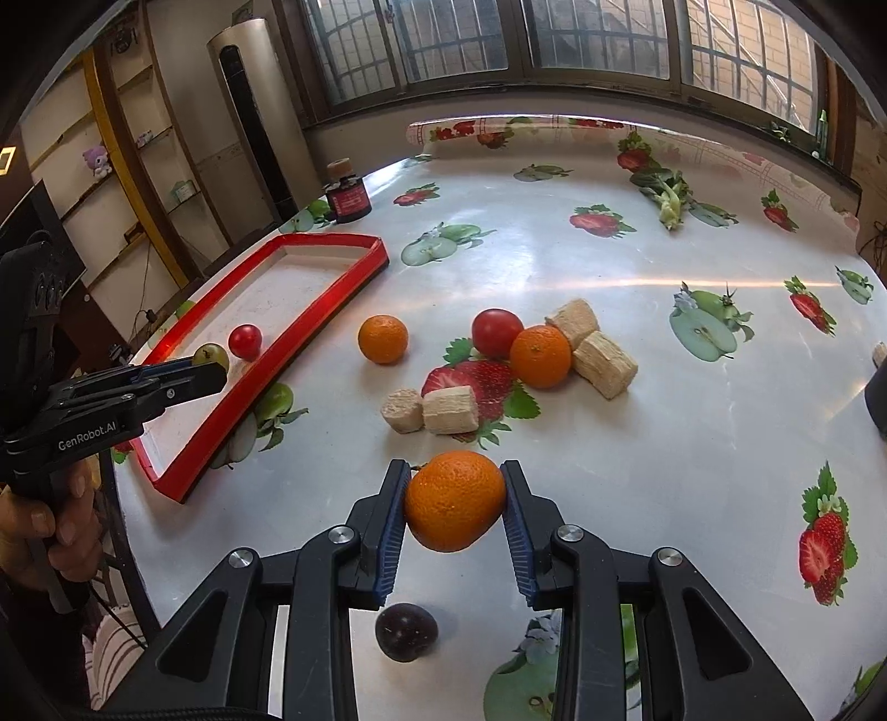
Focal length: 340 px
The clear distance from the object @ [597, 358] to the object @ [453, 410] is 64 millimetres.
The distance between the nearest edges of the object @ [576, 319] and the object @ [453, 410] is 64 millimetres.
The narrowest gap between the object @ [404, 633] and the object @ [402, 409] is 98 millimetres.
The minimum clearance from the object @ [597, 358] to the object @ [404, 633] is 148 millimetres.
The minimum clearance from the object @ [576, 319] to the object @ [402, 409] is 88 millimetres.
